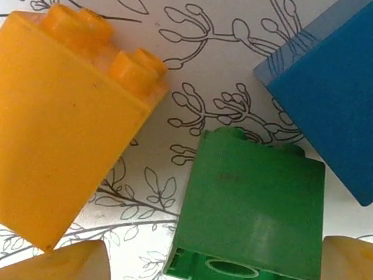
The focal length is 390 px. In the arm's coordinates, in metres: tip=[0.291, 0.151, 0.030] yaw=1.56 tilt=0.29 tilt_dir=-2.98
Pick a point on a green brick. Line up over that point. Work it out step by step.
Green brick: at (248, 210)
Where the gripper would land: (216, 256)
Offset right in the image ≈ 0.007 m
Offset up in the image ≈ 0.014 m
Image right, in the arm's axes = (cos(yaw), sin(yaw)) = (cos(1.56), sin(1.56)) = (0.011, 1.000)
Image up, in the arm's axes = (-sin(yaw), cos(yaw)) = (-1.000, 0.011)
Move = offset right × image right + offset up × image up = 0.007 × (0.011, 1.000) + 0.014 × (-1.000, 0.011) = (-0.014, 0.007) m
New position = tip + move = (0.291, 0.151) + (-0.014, 0.007) = (0.277, 0.158) m
Distance to move = √((-0.014)² + 0.007²) = 0.016 m
Already lined up (within 0.02 m)? 0.016 < 0.02, so yes
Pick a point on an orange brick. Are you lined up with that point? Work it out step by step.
Orange brick: at (38, 135)
Where the gripper would land: (216, 256)
Offset right in the image ≈ -0.033 m
Offset up in the image ≈ 0.034 m
Image right, in the arm's axes = (cos(yaw), sin(yaw)) = (cos(1.56), sin(1.56)) = (0.011, 1.000)
Image up, in the arm's axes = (-sin(yaw), cos(yaw)) = (-1.000, 0.011)
Move = offset right × image right + offset up × image up = -0.033 × (0.011, 1.000) + 0.034 × (-1.000, 0.011) = (-0.034, -0.033) m
New position = tip + move = (0.291, 0.151) + (-0.034, -0.033) = (0.257, 0.118) m
Distance to move = √((-0.034)² + (-0.033)²) = 0.047 m
Lined up (within 0.02 m)? 0.047 ≥ 0.02, so no
